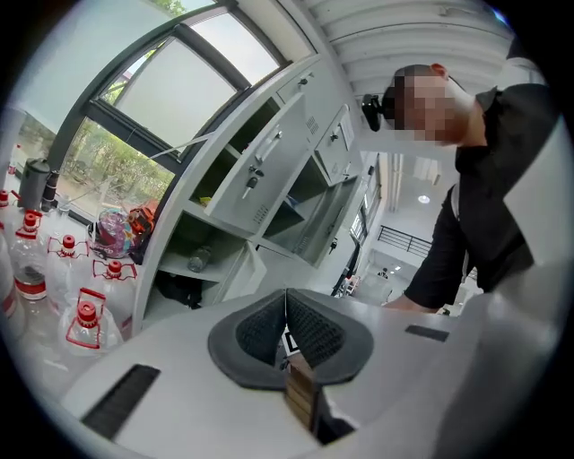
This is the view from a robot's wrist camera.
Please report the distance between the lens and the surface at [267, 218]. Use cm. 51.5 centimeters.
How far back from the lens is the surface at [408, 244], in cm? 496.1 centimeters.
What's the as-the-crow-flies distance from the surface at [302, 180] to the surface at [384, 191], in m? 6.040 meters.
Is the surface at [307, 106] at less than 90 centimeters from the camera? Yes.
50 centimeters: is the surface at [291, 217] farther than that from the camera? Yes.
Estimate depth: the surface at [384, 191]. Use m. 5.058 meters.
